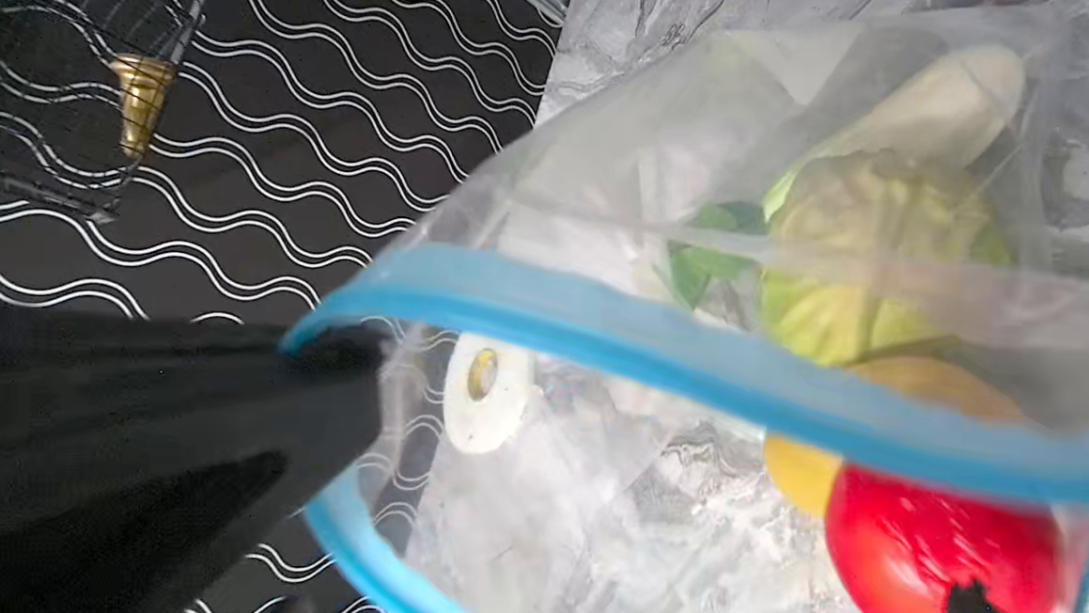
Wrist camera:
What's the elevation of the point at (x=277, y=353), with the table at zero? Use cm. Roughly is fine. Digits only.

28

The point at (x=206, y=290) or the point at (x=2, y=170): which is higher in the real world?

point at (x=2, y=170)

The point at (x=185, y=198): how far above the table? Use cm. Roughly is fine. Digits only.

23

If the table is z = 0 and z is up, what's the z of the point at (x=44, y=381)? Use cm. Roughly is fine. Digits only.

30

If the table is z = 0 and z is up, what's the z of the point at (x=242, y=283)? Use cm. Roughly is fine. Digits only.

18

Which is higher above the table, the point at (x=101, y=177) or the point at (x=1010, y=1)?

point at (x=101, y=177)

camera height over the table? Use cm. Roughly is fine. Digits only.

30

